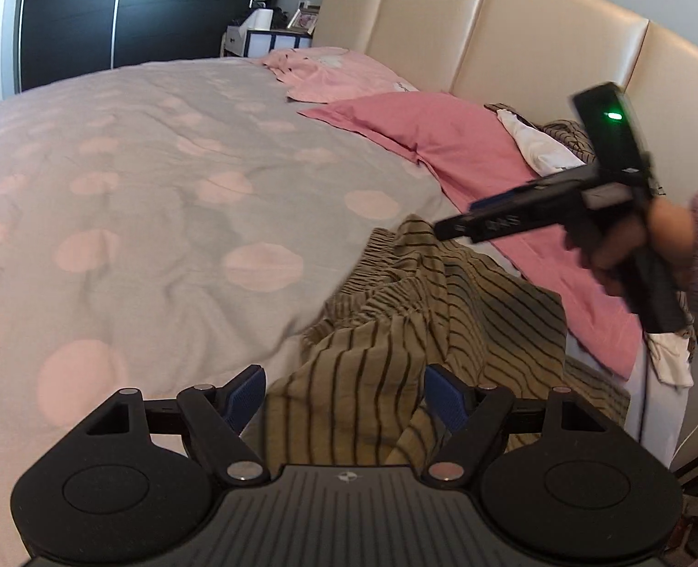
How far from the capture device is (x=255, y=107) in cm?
67.0

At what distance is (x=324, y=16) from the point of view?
125.4 cm

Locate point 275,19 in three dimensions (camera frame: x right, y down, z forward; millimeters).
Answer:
(-369, -1338, 1333)

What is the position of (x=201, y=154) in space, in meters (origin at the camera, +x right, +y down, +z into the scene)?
(-0.214, -0.187, 0.444)

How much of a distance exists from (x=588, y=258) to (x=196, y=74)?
114.4cm

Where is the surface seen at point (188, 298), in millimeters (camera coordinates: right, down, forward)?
(-128, 12, 253)

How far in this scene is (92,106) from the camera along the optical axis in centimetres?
57.3

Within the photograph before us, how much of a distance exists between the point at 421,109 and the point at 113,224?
58.8 cm

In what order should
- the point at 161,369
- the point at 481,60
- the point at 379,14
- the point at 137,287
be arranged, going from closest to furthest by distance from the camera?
the point at 161,369, the point at 137,287, the point at 481,60, the point at 379,14

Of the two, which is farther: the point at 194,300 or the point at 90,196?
the point at 90,196

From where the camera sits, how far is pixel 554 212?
192 mm

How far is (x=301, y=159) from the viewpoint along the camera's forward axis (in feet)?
1.61

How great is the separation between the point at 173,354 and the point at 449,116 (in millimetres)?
625

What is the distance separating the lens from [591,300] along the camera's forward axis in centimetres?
36.1

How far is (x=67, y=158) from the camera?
38.1 centimetres

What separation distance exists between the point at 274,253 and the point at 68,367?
208 millimetres

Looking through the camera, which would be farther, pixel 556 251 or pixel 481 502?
pixel 556 251

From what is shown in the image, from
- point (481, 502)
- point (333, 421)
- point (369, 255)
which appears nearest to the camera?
point (481, 502)

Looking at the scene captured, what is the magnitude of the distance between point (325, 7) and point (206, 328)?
5.422 ft

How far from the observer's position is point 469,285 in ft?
0.91

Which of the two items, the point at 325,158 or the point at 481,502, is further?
the point at 325,158

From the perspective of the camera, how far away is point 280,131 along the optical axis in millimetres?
569

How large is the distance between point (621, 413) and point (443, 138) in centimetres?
51.5
